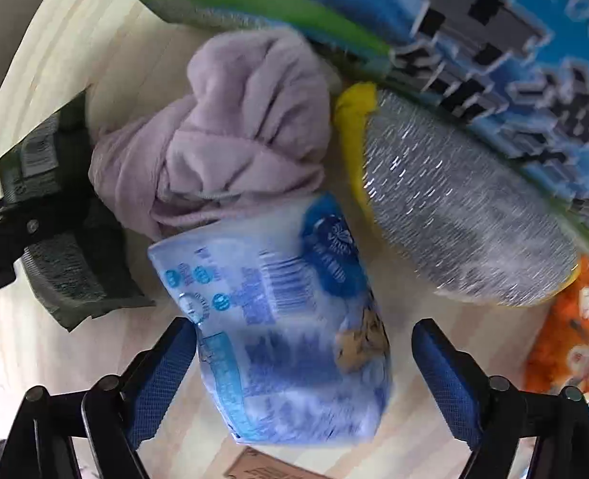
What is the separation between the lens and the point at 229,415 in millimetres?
99

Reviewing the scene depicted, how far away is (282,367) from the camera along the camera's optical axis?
0.091 m

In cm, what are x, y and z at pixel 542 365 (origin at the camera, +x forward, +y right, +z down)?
(11.1, 14.0, 7.2)

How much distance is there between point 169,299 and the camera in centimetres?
13.7

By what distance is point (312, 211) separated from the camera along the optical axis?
0.093 meters

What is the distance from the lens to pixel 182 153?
91 millimetres

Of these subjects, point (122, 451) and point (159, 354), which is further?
point (159, 354)

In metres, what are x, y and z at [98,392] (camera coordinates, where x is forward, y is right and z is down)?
(0.065, -0.059, 0.045)

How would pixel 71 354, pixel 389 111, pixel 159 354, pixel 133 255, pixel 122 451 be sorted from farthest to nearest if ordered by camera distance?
pixel 71 354 → pixel 133 255 → pixel 389 111 → pixel 159 354 → pixel 122 451

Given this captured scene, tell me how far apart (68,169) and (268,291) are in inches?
4.74

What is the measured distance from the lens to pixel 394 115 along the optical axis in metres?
0.107

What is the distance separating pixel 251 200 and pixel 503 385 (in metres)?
0.096

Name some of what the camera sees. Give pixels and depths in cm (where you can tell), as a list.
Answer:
- lilac cloth (229, 126): 9.2 cm
- blue-and-white soft pack (286, 327): 9.2 cm
- silver pouch (459, 202): 10.8 cm
- printed box (521, 11)

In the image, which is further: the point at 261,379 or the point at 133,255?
the point at 133,255

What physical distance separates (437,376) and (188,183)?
10.5cm

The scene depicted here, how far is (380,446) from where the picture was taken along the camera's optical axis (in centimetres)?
13.6

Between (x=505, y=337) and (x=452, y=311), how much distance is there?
39 millimetres

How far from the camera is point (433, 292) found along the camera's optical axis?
0.118m
